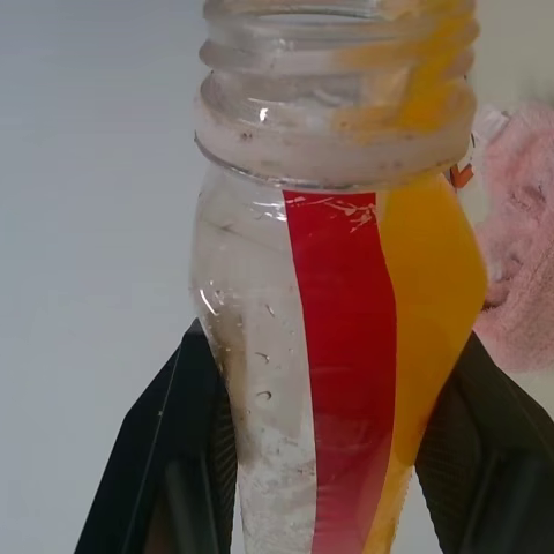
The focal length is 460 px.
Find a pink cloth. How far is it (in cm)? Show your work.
Position in the image: (534, 236)
Endpoints: (531, 370), (534, 105)
Size in the image = √((534 - 531)² + (370 - 105)²) = 265 px
Actual size ≈ 18.8 cm
Distance = focal length × actual size / size in the image = 460 × 18.8 / 265 = 32.6 cm
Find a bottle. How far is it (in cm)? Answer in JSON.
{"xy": [339, 283], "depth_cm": 6.0}
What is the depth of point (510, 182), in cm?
34.5
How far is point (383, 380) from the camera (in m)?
0.063
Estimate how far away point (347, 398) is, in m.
0.065
